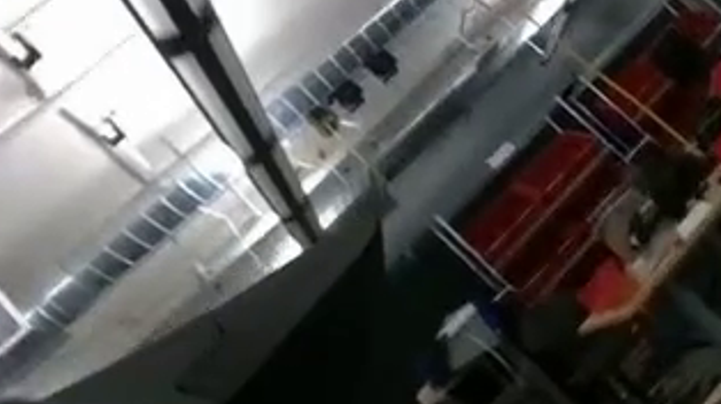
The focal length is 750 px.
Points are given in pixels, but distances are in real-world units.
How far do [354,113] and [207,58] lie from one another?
2.313 meters

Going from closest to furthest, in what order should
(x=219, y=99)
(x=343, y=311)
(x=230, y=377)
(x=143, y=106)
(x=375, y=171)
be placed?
(x=230, y=377) < (x=343, y=311) < (x=219, y=99) < (x=143, y=106) < (x=375, y=171)

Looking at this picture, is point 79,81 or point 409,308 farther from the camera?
point 409,308

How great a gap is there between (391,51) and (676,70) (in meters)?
1.632

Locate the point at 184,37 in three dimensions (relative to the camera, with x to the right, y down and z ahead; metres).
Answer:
(-0.455, -0.437, 2.024)

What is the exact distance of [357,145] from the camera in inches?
173.31

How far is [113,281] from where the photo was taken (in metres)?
3.797

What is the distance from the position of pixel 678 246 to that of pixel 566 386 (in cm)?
154.7

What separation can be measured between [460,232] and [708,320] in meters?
1.645

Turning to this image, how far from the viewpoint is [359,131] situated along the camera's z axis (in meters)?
4.406

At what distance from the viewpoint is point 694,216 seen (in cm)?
229.2

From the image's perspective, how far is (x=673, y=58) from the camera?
3.455 m

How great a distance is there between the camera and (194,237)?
13.325 ft

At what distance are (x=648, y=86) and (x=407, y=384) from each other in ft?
6.475

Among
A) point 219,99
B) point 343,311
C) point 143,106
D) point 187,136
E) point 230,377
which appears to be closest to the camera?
point 230,377

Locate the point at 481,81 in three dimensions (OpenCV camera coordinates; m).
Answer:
(0.710, -0.707, 4.278)

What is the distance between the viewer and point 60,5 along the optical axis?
2.729 metres

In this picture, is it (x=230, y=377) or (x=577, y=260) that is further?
(x=577, y=260)

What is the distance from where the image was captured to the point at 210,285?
4.324 meters

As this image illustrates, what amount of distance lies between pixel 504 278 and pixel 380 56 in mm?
1460

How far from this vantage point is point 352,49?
4073mm

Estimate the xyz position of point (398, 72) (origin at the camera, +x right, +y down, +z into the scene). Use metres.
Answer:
(0.231, -0.772, 4.393)

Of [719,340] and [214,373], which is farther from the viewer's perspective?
[719,340]
